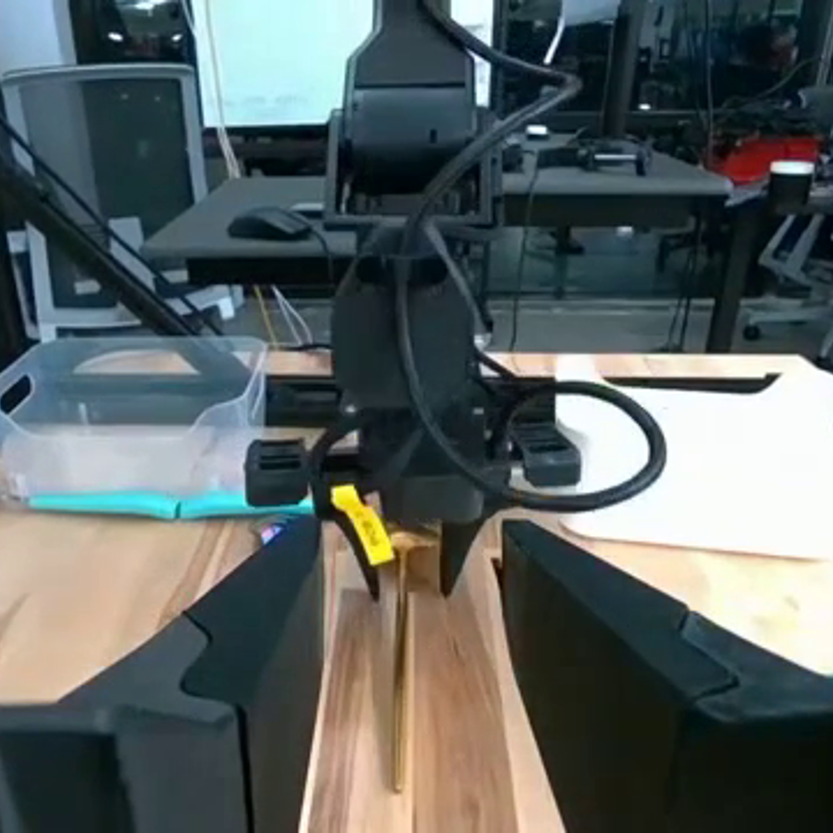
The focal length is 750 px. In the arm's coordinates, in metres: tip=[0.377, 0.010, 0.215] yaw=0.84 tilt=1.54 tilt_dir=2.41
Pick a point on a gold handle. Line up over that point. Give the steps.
Gold handle: at (401, 693)
Where the gripper would land: below the image
Error right in the image: about 0.014 m
Error up in the image: about 0.200 m
Image right, in the arm's axes = (cos(yaw), sin(yaw)) = (cos(0.84), sin(0.84)) = (0.667, 0.745)
Image up, in the arm's axes = (-sin(yaw), cos(yaw)) = (-0.745, 0.667)
Move = error right * image right + error up * image up = 0.014 * (0.667, 0.745) + 0.200 * (-0.745, 0.667) = (-0.140, 0.144) m
New position = tip + move = (0.377, 0.010) + (-0.140, 0.144) = (0.237, 0.154) m
Distance to move = sqrt((-0.140)^2 + 0.144^2) = 0.201 m
Already lined up (within 0.02 m)? 0.201 >= 0.02, so no
